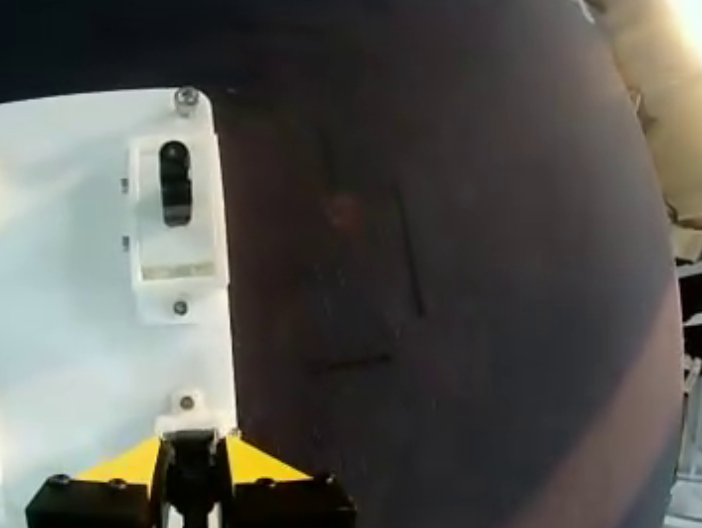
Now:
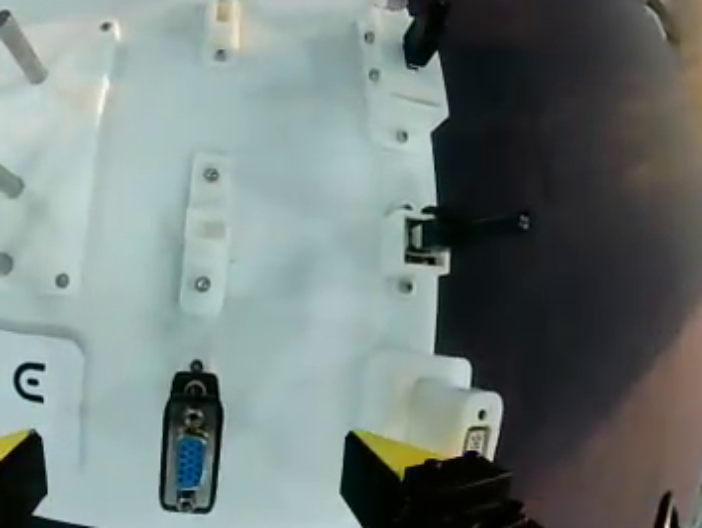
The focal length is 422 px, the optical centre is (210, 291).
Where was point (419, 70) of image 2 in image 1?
[184, 225]
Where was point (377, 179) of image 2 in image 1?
[152, 367]
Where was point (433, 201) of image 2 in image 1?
[223, 380]
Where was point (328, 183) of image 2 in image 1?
[90, 383]
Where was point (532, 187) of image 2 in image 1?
[386, 308]
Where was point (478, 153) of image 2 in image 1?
[302, 288]
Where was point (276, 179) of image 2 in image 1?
[35, 386]
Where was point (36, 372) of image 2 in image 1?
out of view
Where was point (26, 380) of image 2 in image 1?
out of view
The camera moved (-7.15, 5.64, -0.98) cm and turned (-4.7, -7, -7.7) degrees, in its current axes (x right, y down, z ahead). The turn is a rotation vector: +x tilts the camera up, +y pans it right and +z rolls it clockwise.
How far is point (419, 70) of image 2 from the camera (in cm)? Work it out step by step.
Match in image 1: (184, 225)
Lens distortion: too large to triangulate
Estimated depth ≈ 13.4 cm
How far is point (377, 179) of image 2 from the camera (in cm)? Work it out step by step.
Match in image 1: (152, 367)
Lens distortion: too large to triangulate
Estimated depth ≈ 15.2 cm
